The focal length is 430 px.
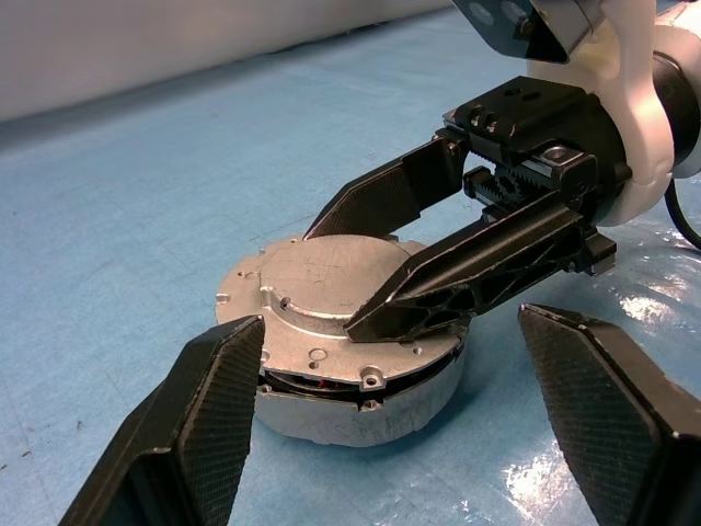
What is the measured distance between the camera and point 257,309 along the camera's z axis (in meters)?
0.145

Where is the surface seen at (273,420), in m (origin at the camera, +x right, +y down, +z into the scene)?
(-0.025, 0.048, 0.139)

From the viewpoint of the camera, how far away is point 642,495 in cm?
6.3

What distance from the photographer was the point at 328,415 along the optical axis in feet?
0.430

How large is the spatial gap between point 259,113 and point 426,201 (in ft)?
0.944

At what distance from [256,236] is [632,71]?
195 mm

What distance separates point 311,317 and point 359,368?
0.022 meters

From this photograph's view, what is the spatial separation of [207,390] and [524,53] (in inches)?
4.88

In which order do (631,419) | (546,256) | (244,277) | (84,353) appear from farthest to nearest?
1. (84,353)
2. (244,277)
3. (546,256)
4. (631,419)

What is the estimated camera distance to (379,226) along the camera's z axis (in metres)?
0.174

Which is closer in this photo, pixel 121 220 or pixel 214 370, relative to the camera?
pixel 214 370

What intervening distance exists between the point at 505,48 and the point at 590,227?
0.199 ft

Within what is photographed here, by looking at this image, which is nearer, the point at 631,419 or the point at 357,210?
the point at 631,419

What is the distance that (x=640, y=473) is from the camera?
0.063 metres

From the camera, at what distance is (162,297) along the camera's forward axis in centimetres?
22.1

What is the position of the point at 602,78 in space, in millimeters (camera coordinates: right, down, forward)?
(75, -58, 129)

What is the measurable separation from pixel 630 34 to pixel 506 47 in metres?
0.032

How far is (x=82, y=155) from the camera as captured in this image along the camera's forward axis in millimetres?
368

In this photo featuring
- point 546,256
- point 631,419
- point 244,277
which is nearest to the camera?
point 631,419

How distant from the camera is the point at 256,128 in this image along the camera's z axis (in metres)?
0.380

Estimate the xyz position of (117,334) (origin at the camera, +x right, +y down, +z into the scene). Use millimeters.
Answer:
(-110, 30, 203)

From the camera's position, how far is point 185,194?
0.987ft

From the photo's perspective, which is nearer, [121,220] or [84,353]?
[84,353]
